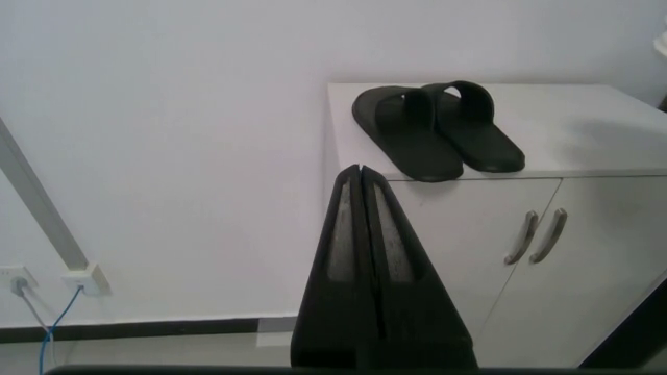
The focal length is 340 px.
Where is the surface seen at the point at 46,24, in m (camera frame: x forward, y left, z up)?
(0.414, 0.350, 0.205)

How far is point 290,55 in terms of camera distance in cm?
45.9

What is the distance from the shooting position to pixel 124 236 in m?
0.613

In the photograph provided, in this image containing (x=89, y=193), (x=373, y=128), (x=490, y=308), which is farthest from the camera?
(x=89, y=193)

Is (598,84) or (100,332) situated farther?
(100,332)

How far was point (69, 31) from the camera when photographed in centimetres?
42.0

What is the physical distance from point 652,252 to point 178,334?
87.9 cm

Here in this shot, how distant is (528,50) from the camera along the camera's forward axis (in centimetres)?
49.0

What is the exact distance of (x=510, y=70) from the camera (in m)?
0.503

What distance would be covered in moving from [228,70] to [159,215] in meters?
0.290

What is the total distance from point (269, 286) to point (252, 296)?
1.91 inches

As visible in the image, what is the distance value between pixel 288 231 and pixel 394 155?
37.7 centimetres

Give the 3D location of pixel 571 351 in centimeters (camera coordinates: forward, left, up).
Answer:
(54.2, -39.1, -26.0)

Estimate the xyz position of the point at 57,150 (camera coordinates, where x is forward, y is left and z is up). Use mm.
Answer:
(506, 410, 61)

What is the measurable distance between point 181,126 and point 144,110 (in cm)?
5.3

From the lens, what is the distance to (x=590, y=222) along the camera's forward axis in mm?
363

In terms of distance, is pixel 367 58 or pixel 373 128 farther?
pixel 367 58

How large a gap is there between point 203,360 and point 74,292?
0.994ft

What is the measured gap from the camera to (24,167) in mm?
512

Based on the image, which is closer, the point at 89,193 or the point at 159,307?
the point at 89,193

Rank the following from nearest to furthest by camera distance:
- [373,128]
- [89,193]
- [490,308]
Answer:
1. [373,128]
2. [490,308]
3. [89,193]

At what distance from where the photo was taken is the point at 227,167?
54.6cm

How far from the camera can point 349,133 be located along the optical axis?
1.135 feet
